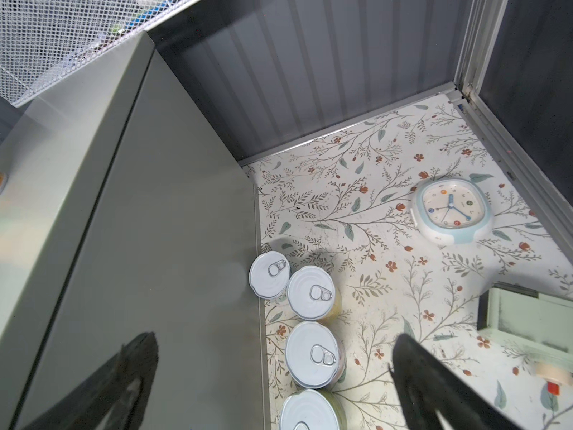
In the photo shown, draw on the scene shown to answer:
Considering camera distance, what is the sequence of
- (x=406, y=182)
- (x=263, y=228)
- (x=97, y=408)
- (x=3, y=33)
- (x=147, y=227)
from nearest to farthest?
1. (x=97, y=408)
2. (x=147, y=227)
3. (x=3, y=33)
4. (x=406, y=182)
5. (x=263, y=228)

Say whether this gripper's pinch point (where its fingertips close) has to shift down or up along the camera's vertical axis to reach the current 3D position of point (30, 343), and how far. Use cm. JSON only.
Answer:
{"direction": "down", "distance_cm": 1.8}

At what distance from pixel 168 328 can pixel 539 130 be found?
0.608 meters

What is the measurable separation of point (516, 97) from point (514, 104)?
1.4 cm

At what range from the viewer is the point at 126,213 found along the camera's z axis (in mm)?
207

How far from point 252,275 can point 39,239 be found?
0.973 ft

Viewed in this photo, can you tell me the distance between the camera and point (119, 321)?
178mm

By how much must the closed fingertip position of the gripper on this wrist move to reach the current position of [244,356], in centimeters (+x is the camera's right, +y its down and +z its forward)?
(-5.5, 13.9, 25.0)

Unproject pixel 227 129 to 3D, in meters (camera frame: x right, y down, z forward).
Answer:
(-0.151, -0.203, 0.600)

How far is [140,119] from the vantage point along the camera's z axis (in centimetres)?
25.2

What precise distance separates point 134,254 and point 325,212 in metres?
0.359

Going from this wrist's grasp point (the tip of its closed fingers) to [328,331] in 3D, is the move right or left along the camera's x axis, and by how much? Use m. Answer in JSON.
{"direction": "right", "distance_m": 0.062}

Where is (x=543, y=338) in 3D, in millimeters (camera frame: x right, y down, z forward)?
(270, 121, 272)

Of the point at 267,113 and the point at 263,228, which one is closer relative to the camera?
the point at 263,228

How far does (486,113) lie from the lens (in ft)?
1.682

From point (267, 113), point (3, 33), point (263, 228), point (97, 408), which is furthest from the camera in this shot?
point (267, 113)

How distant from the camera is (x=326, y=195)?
0.512 metres

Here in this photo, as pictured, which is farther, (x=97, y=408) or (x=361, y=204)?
(x=361, y=204)

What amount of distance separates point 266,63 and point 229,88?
95 millimetres

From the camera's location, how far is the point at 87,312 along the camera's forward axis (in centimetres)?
15.8

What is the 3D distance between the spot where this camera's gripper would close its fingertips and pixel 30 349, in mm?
140

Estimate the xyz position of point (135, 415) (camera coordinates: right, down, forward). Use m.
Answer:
(-0.050, 0.062, 0.079)

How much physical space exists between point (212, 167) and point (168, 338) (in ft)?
0.808

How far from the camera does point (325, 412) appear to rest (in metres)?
0.299

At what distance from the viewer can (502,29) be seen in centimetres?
43.8

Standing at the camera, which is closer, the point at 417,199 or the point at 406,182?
the point at 417,199

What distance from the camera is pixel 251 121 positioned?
587 millimetres
